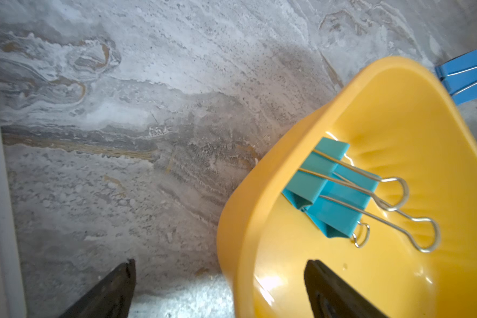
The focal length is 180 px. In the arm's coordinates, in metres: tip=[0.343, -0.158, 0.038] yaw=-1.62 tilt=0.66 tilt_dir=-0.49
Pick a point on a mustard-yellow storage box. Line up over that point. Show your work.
Mustard-yellow storage box: pixel (413, 117)
Spot straight below the gripper: (210, 250)
Error right in the image ≈ 0.105 m
Error up in the image ≈ 0.074 m
Image right, in the arm's axes = (cos(yaw), sin(yaw)) = (cos(-1.62), sin(-1.62)) = (-0.049, -0.999)
Image up, in the arm's axes = (-sin(yaw), cos(yaw)) = (0.999, -0.049)
Move = error right × image right + error up × image up = 0.105 × (-0.049, -0.999) + 0.074 × (0.999, -0.049) = (0.069, -0.109) m
New position = tip + move = (0.343, -0.158) + (0.069, -0.109) = (0.412, -0.267) m
Length of the move = √(0.069² + (-0.109)²) = 0.129 m
Lined up to begin with (within 0.02 m)? 0.129 ≥ 0.02, so no
